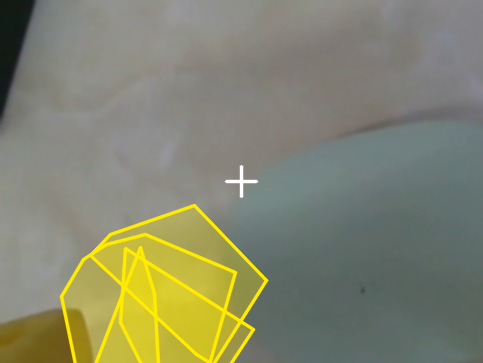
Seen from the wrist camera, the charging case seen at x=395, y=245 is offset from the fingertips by 0.5 in to the right.
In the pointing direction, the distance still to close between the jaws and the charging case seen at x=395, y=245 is 0.3 in.
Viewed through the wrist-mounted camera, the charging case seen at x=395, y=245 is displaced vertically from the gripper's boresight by 0.6 in up.
